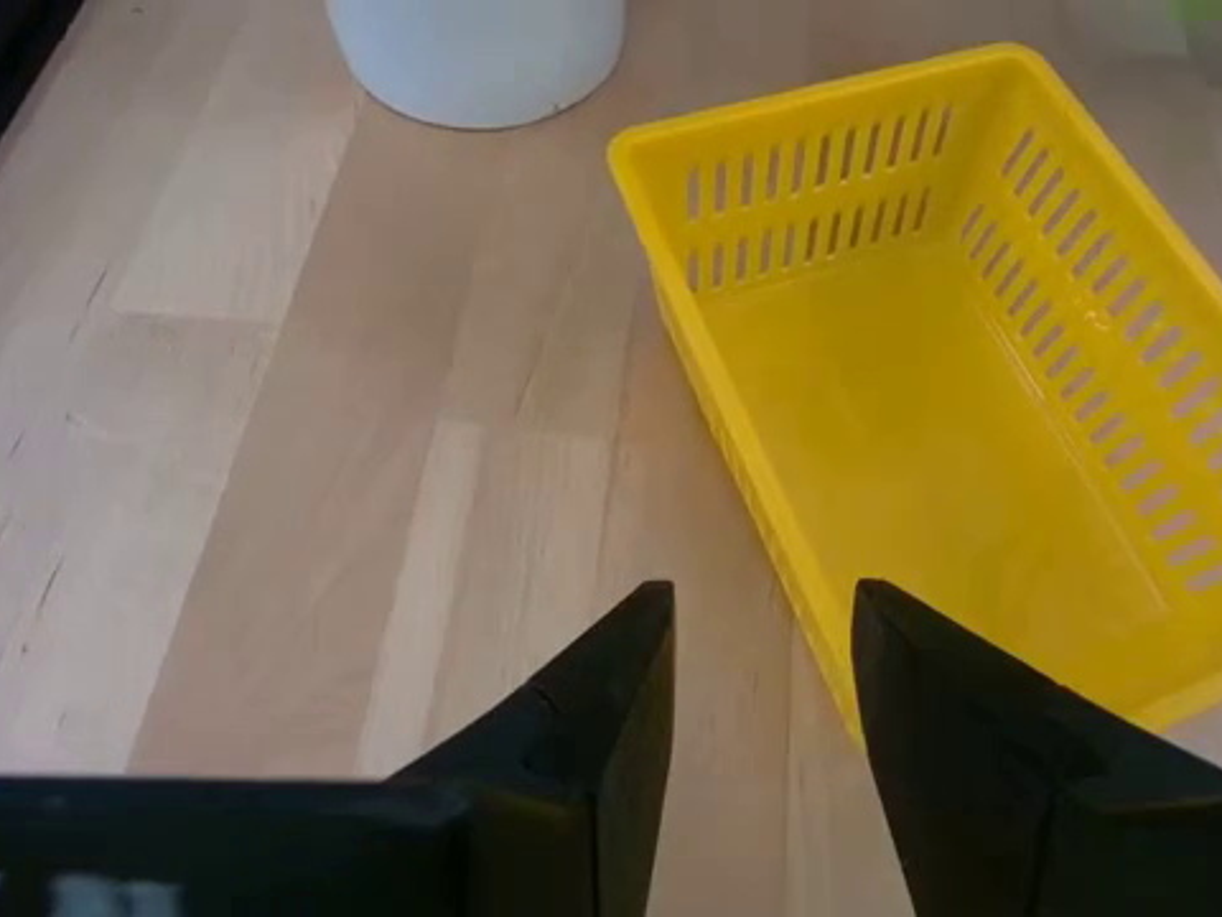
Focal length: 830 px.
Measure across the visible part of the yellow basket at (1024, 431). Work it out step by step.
Real size ≈ 15.1 cm
Opposite edges: (884, 73), (1177, 717)
Size in the image = √((1177 − 884)² + (717 − 73)²) = 708 px
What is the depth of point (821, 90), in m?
0.19
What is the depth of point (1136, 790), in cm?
5.6
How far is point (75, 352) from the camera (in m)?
0.22
